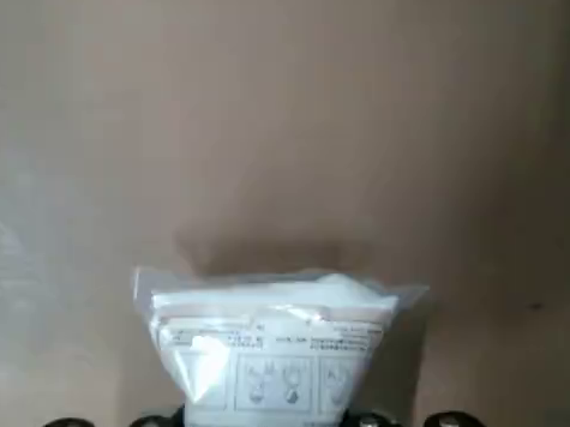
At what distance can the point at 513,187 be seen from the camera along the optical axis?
148mm

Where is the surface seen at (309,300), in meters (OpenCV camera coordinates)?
(0.006, 0.022, 0.116)

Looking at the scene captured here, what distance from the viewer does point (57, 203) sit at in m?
0.151

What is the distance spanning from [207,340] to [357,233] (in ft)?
0.203

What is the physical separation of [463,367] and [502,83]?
0.318 feet

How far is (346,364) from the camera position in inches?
4.43

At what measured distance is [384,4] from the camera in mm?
137

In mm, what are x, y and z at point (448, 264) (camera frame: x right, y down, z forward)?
(55, 17, 154)

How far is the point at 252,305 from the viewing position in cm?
11.6

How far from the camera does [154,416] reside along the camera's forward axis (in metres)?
0.114

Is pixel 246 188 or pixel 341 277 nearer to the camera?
pixel 341 277

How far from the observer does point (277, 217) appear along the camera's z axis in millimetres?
151

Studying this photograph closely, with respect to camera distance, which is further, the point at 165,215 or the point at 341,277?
the point at 165,215

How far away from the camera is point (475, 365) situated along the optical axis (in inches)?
6.35

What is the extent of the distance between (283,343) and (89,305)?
81 mm

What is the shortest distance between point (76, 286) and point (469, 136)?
0.138 m

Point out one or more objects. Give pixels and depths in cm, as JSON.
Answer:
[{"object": "gauze", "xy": [277, 347], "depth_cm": 11.2}]

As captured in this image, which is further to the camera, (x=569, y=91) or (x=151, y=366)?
(x=151, y=366)
